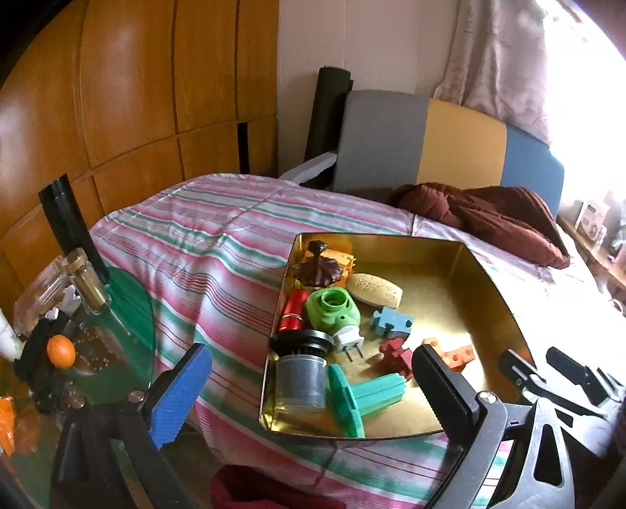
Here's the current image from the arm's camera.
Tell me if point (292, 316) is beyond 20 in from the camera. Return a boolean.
False

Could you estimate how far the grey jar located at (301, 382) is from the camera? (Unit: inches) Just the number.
7.0

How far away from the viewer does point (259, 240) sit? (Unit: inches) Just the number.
16.9

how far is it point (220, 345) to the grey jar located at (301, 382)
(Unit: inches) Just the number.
4.9

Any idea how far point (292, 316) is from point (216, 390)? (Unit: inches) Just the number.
4.6

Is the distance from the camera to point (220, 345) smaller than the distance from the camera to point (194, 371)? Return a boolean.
False

